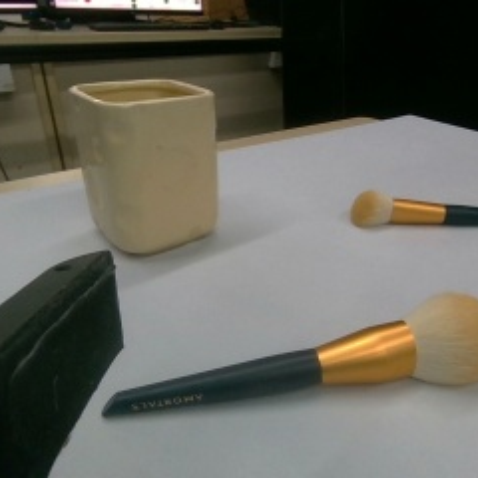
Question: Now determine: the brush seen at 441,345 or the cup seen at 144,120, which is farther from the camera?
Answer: cup

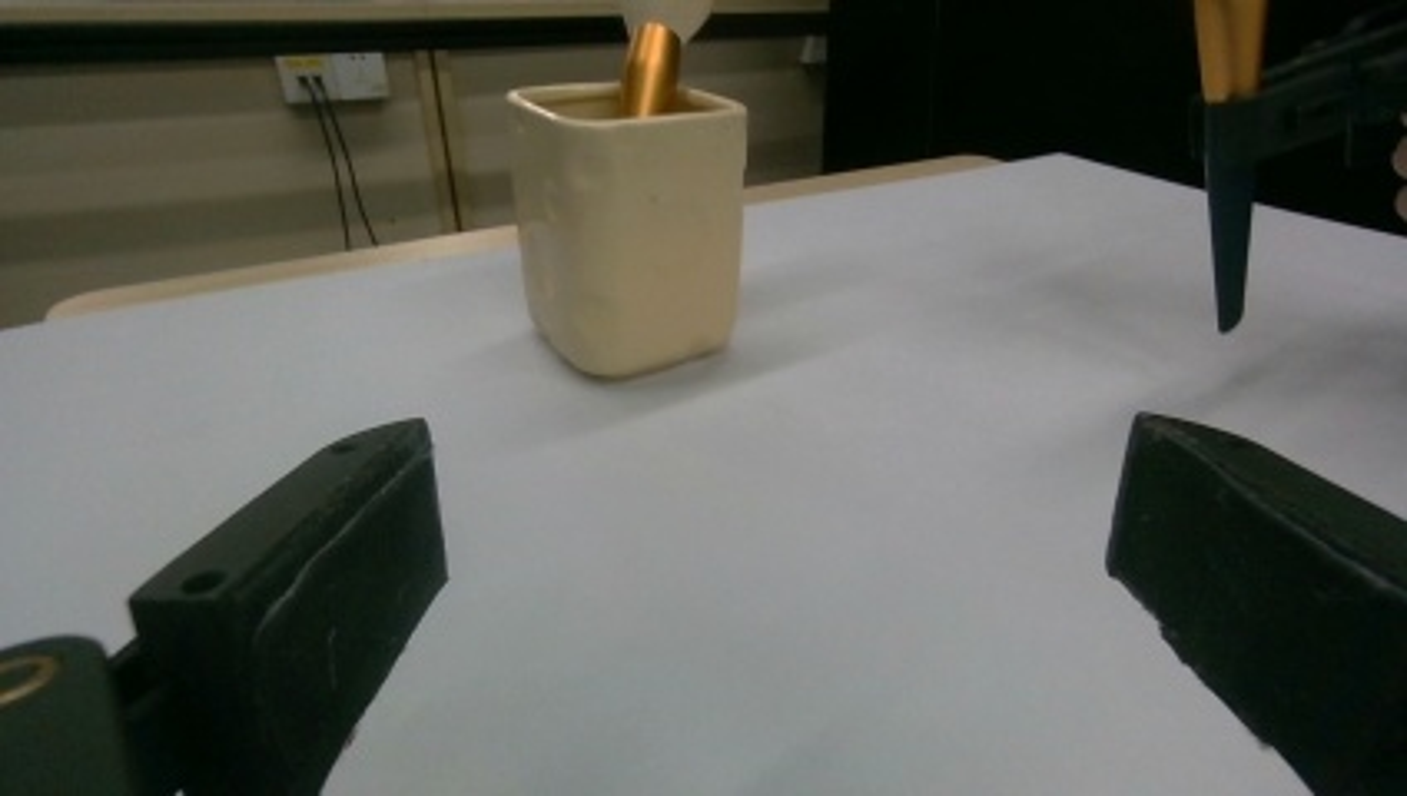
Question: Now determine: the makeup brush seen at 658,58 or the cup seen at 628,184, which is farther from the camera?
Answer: makeup brush

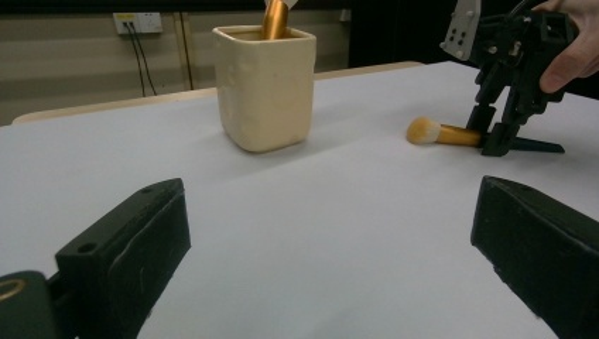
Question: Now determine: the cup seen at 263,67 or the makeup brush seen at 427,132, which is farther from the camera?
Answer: makeup brush

